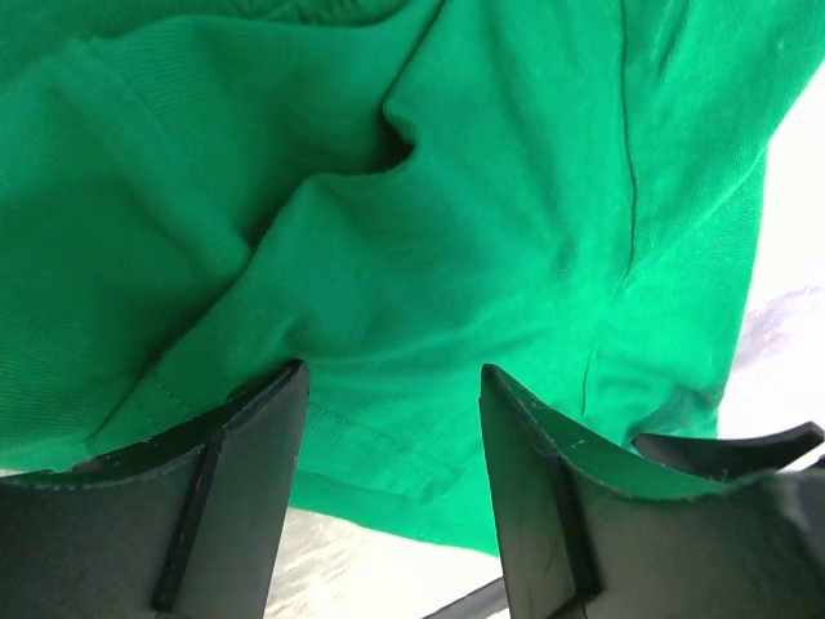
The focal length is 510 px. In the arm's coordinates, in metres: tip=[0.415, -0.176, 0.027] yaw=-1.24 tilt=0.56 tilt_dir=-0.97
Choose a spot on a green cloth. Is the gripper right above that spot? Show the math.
Green cloth: at (400, 194)
Where the gripper would land: (373, 349)
Offset right in the picture: about 0.013 m
Offset up in the picture: about 0.047 m
Picture right, in the arm's axes = (cos(yaw), sin(yaw)) = (cos(-1.24), sin(-1.24)) = (0.325, -0.946)
Picture up, in the arm's axes = (-sin(yaw), cos(yaw)) = (0.946, 0.325)
Move = offset right * picture right + offset up * picture up = 0.013 * (0.325, -0.946) + 0.047 * (0.946, 0.325) = (0.049, 0.003) m
New position = tip + move = (0.415, -0.176) + (0.049, 0.003) = (0.464, -0.173) m
Length of the move = sqrt(0.049^2 + 0.003^2) = 0.049 m
Lined up (within 0.02 m)? 0.049 >= 0.02, so no
